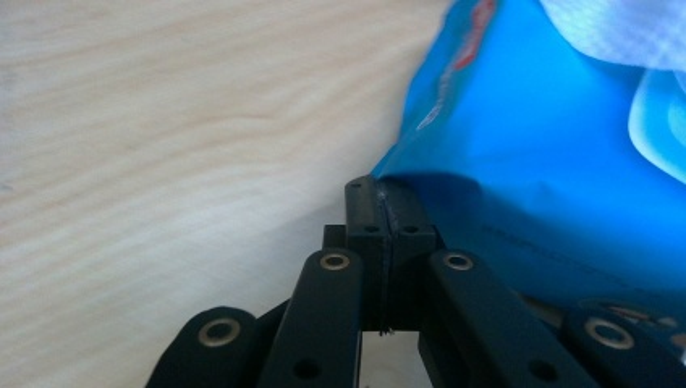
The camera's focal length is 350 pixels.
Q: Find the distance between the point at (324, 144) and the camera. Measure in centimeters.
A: about 15.8 cm
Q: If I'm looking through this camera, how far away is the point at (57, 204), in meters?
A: about 0.149 m
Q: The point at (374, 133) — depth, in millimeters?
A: about 160 mm
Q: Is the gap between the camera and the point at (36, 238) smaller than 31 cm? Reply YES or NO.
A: YES
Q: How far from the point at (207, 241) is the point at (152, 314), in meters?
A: about 0.032 m
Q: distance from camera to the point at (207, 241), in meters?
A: about 0.140 m
